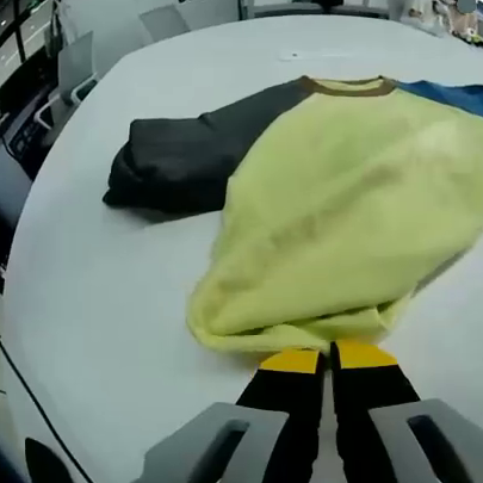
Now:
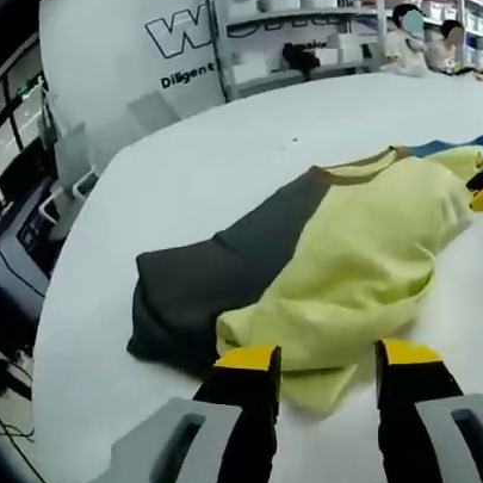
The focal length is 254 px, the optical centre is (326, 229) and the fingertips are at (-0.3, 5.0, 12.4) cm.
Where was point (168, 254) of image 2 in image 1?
[158, 123]
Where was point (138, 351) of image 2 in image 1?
[113, 201]
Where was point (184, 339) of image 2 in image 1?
[153, 185]
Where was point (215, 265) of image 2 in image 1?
[195, 135]
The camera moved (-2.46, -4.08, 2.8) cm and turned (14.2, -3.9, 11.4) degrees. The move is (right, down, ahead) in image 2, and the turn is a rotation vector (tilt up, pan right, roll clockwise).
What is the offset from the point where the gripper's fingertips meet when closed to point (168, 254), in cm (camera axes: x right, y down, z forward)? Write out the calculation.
Same point in image 1: (158, 123)
Lens distortion: too large to triangulate
Estimated depth ≈ 18.5 cm
Right of the camera ≈ -13.4 cm
Down from the camera ≈ 2.1 cm
Offset = (right, down, depth) - fingertips = (-13.4, 2.1, 18.5) - (-0.3, 5.0, 12.4) = (-13.1, -2.9, 6.1) cm
Between the fingers? no
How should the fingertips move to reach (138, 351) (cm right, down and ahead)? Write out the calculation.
Same point in image 1: (113, 201)
Lens distortion: too large to triangulate
Estimated depth ≈ 13.8 cm
Right of the camera ≈ -14.5 cm
Down from the camera ≈ 9.4 cm
Offset = (right, down, depth) - fingertips = (-14.5, 9.4, 13.8) - (-0.3, 5.0, 12.4) = (-14.2, 4.4, 1.4) cm
Between the fingers? no
